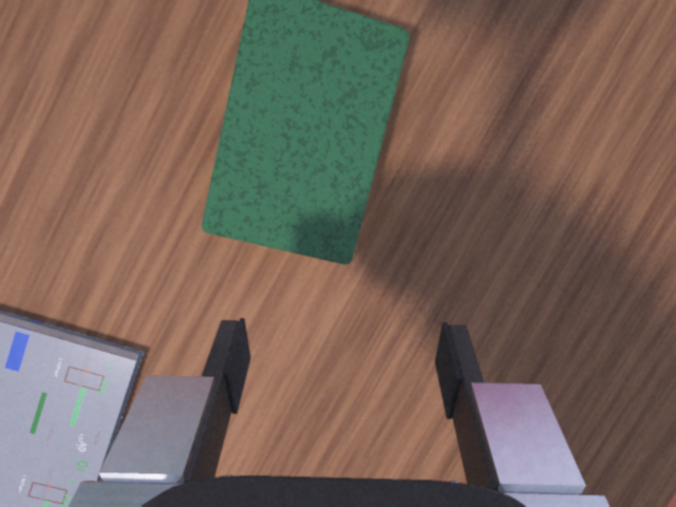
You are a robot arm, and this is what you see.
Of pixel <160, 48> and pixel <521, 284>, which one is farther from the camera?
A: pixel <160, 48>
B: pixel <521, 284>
B

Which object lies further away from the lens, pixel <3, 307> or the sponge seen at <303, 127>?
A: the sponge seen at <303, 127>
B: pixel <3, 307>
B

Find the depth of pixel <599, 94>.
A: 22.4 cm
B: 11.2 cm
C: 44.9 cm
A

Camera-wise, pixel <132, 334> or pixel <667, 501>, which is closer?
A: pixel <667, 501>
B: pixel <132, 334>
B

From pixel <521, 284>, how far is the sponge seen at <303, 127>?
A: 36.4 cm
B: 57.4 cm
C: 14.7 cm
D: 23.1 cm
C

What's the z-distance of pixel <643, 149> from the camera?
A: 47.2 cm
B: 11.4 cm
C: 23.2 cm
C

